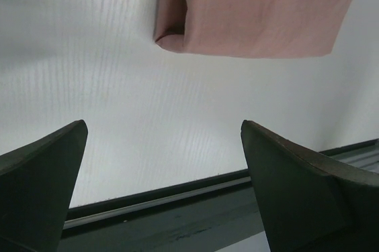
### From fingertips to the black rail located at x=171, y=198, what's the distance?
Approximately 20.8cm.

